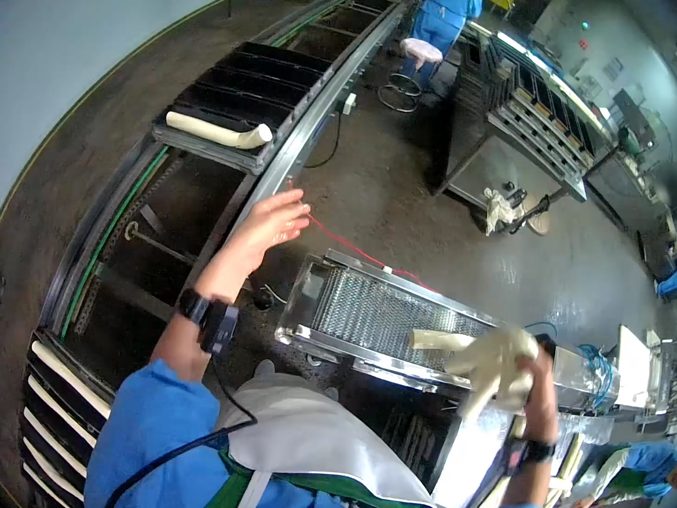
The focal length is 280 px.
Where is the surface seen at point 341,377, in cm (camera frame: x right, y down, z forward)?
(1.5, 66.2, 141.0)

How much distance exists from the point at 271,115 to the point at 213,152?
19.8 cm

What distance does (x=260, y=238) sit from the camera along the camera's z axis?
0.364 m

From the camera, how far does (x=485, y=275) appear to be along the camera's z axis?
188.5 centimetres

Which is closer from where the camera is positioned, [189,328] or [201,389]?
[201,389]

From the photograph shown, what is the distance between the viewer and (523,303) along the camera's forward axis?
190.4cm

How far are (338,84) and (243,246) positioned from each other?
0.871m

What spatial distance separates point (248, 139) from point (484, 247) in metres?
1.829

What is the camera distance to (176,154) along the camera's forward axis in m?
0.865

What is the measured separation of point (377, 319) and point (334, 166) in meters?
1.389

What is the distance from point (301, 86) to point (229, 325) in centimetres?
78.2

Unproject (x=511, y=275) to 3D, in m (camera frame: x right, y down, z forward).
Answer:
(1.365, 0.166, 1.922)

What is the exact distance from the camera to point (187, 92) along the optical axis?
0.743 metres

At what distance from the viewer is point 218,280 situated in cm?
33.5

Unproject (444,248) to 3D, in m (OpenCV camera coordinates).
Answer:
(0.741, -0.039, 1.869)

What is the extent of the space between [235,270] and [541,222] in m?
2.791

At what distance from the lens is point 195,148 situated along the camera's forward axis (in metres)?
0.669

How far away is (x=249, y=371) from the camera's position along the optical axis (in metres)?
1.232

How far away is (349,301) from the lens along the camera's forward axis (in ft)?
2.246
